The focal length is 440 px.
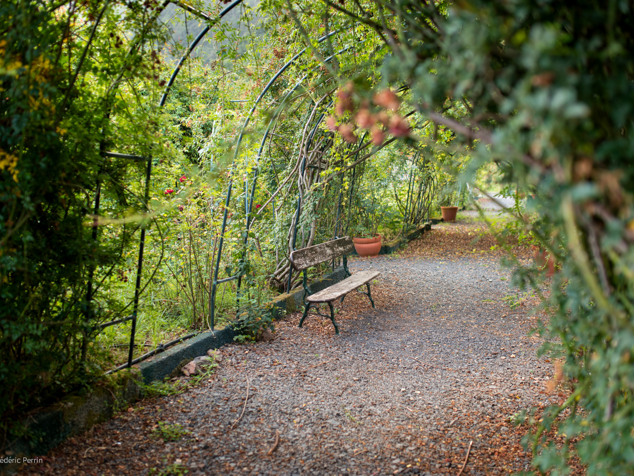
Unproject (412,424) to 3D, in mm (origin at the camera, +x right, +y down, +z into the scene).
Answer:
(594, 1159, 2722)

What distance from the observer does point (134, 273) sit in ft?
11.6

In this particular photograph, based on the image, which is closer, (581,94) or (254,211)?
(581,94)

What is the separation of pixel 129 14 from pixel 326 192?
4053 mm

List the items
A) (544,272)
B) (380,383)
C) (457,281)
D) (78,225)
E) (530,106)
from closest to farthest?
(530,106)
(544,272)
(78,225)
(380,383)
(457,281)

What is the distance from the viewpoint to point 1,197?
1.87m

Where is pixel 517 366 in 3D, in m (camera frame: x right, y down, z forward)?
(1.63, 1.05, 3.55)

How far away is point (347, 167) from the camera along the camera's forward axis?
4219mm

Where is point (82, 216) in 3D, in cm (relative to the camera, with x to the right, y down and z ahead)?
(-126, -12, 238)

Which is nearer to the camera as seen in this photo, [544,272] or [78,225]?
[544,272]

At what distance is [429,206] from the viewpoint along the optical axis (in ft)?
34.3

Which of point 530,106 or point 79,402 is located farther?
point 79,402

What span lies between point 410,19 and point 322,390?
2704mm

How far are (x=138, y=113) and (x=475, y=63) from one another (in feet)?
7.27

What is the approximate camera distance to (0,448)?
6.96 ft

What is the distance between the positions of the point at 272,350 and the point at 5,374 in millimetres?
2206

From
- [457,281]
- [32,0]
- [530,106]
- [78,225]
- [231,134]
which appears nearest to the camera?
[530,106]

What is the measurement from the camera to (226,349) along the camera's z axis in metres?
3.93

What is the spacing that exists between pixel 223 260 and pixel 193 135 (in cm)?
295

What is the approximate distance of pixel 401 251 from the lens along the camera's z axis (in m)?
8.87

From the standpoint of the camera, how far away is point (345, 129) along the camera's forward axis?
1303mm

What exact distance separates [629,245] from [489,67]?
0.41 metres

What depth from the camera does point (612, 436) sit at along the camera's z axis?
1142 mm
